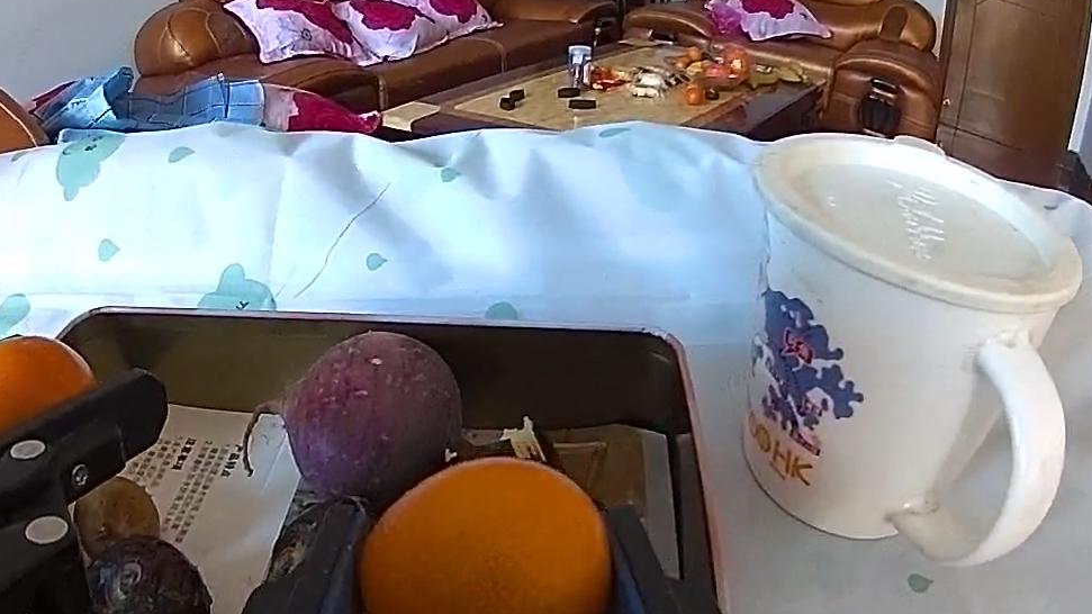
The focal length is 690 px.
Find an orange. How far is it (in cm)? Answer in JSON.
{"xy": [488, 563], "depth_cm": 9.5}
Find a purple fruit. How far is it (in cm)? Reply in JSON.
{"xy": [369, 416], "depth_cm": 17.0}
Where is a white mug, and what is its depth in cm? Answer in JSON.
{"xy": [913, 285], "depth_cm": 12.7}
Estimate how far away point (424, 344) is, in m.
0.192
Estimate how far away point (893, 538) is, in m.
0.178
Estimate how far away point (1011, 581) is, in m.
0.154
